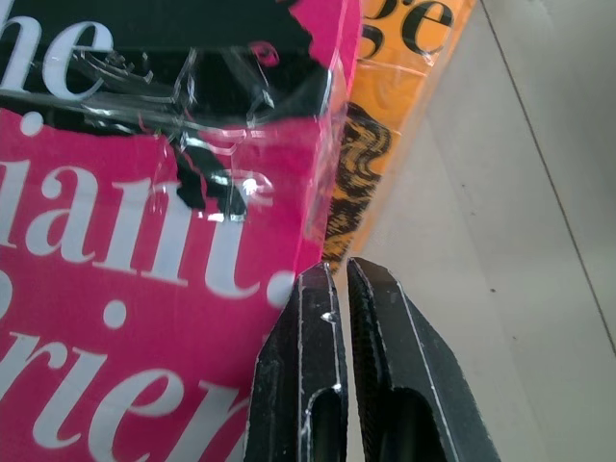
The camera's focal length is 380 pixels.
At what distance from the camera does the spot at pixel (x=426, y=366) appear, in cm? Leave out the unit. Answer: 6.3
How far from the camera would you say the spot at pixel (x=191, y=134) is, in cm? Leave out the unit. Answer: 9.9
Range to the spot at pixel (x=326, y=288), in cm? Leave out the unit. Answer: 8.5
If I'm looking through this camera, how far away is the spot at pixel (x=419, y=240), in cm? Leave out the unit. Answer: 14.2
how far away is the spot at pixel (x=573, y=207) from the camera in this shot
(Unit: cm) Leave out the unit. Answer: 13.9
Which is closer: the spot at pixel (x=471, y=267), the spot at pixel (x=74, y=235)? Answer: spot at pixel (x=74, y=235)
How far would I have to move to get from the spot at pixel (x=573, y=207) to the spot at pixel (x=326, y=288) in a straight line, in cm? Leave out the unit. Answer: 11.1
